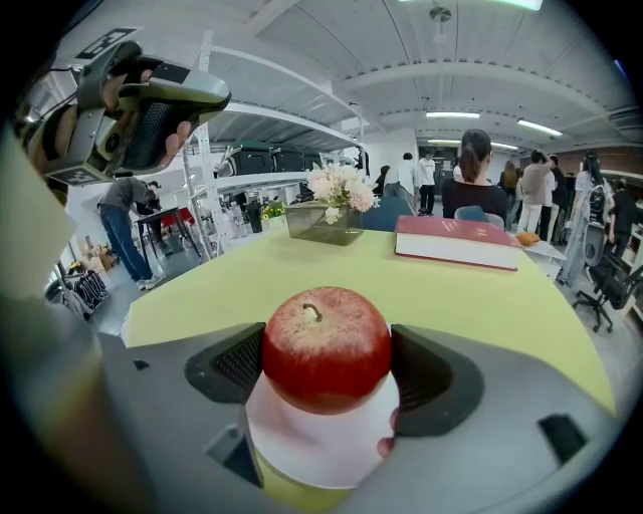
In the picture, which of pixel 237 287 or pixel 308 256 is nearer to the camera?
pixel 237 287

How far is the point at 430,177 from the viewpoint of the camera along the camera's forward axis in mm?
3058

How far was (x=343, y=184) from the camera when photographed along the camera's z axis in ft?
0.98

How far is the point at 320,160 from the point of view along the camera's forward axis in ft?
4.64

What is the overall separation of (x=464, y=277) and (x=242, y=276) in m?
0.42

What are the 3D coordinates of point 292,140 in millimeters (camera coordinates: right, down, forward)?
(-343, -1190, 1360)

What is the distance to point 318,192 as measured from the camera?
293 mm

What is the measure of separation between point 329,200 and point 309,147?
192.6cm

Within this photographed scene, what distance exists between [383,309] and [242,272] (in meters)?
0.28

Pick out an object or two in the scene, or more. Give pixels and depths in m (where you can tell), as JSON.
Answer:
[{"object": "small white plate", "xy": [322, 447]}, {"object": "red book", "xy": [457, 241], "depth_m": 0.227}, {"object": "red apple", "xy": [325, 346]}]

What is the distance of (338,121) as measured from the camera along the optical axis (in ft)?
6.02

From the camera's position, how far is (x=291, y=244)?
419mm

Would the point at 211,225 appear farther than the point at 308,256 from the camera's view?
Yes

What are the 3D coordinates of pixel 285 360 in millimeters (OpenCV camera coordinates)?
(-19, 51, 61)

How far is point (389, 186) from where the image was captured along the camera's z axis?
149.2 centimetres

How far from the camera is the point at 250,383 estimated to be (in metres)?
0.06

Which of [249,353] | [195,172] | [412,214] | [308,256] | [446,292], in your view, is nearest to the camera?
[249,353]

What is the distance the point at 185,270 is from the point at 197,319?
206.8cm
